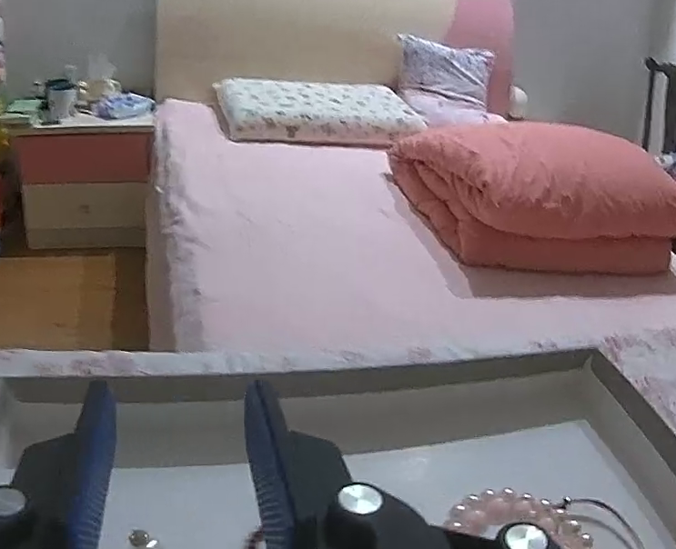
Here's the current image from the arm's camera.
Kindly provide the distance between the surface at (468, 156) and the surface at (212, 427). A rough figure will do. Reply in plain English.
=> distance from the surface at (468, 156) to the surface at (212, 427) is roughly 105 centimetres
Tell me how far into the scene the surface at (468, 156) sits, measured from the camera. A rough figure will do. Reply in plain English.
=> In this image, the depth of the surface at (468, 156) is roughly 118 centimetres.
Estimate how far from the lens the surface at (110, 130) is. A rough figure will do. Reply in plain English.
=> From the viewpoint of this photo, the surface at (110, 130) is 161 centimetres away.
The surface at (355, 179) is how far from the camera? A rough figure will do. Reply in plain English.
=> The estimated depth of the surface at (355, 179) from the camera is 150 centimetres.
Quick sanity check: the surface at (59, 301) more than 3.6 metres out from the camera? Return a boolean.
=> False
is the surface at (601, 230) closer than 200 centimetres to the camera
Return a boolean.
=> True
